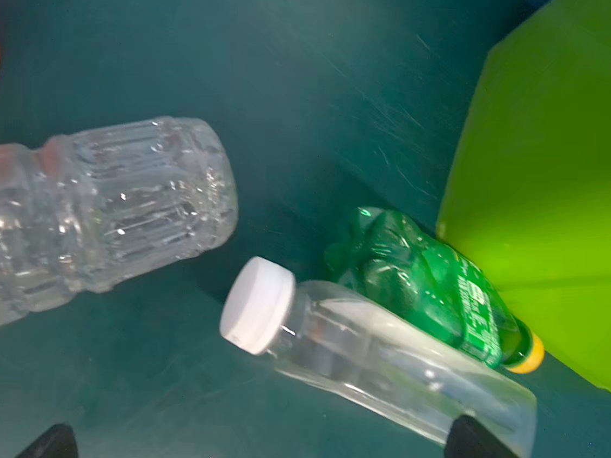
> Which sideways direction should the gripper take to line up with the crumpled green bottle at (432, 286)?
right
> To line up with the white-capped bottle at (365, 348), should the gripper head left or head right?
right
